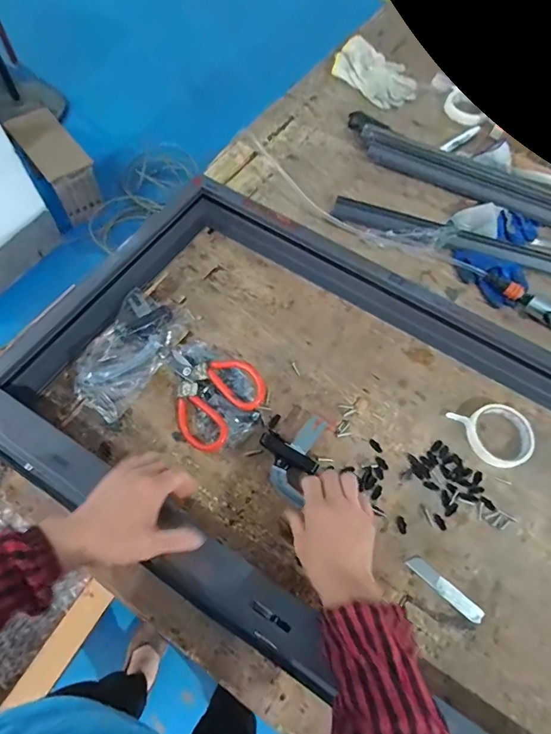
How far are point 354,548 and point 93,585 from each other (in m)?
0.833

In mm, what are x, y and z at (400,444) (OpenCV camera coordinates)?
(183, 112, 614)

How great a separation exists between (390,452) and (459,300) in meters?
0.315

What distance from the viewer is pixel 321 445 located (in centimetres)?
60.9

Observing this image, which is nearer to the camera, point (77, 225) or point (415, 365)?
point (415, 365)

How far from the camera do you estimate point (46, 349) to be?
0.610 meters

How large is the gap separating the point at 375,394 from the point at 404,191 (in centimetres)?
45.5

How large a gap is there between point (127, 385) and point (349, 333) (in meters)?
0.357

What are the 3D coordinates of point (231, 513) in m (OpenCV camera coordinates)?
(-0.059, 0.196, 0.565)

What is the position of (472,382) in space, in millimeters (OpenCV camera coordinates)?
(317, 24, 677)

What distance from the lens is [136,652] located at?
43.90 inches

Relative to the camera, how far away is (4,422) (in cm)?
54.6

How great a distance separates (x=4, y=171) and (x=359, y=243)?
4.126ft

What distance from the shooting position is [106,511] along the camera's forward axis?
41.1cm

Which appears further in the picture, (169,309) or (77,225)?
(77,225)

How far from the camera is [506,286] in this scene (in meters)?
0.726

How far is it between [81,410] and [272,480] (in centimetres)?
29.4

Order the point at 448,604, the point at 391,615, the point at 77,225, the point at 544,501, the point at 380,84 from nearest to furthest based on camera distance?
the point at 391,615
the point at 448,604
the point at 544,501
the point at 380,84
the point at 77,225

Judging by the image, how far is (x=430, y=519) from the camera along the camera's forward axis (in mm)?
572

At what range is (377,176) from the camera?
2.832ft

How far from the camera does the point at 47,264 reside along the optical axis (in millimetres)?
1723

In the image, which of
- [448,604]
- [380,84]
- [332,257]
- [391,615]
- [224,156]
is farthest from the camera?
[380,84]

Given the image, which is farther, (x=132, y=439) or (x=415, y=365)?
(x=415, y=365)
